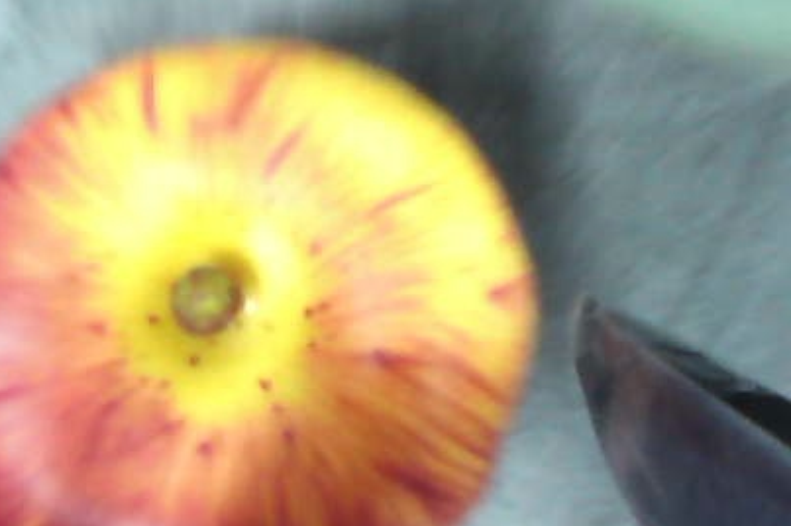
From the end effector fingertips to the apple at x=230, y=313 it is 0.042 m.
